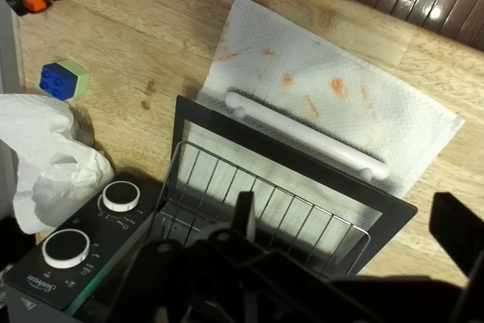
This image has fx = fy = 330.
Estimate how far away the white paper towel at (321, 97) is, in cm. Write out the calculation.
Real size ≈ 27.5 cm
Endpoints: (217, 48), (438, 152)
Apparent size = √((438 - 217)² + (152 - 48)²) = 244 px
Depth = focal length × real size / apparent size = 330 × 27.5 / 244 = 37.2 cm
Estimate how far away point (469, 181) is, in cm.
37.4
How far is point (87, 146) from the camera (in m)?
0.466
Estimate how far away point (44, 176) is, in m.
0.442
